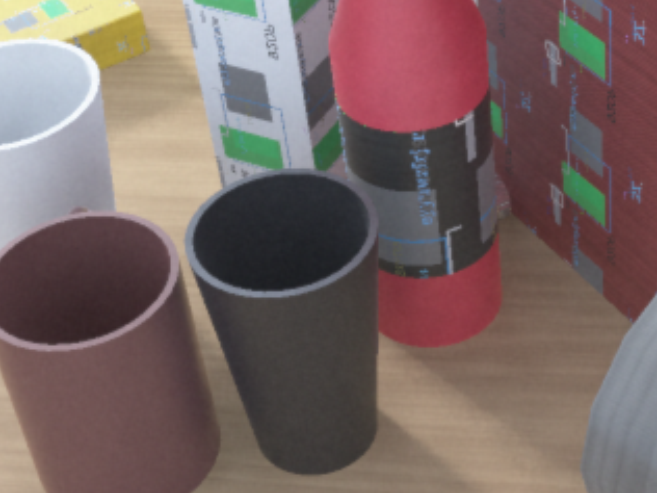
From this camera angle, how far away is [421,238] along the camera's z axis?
0.620 m

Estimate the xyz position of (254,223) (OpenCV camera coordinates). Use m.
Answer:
(-0.028, -0.009, 0.597)

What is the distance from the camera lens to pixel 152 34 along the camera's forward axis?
0.866 metres

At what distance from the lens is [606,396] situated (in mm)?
405

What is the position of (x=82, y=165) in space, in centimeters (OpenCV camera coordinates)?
(-10.1, -3.3, 64.4)

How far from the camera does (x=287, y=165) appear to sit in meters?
0.697

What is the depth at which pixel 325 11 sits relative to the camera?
2.166 ft

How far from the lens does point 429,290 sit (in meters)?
0.638

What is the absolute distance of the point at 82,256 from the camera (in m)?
0.614

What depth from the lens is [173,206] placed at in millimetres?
751

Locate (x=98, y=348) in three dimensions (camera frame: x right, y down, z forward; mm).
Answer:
(-80, 36, 549)

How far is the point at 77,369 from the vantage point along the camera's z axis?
0.554 meters
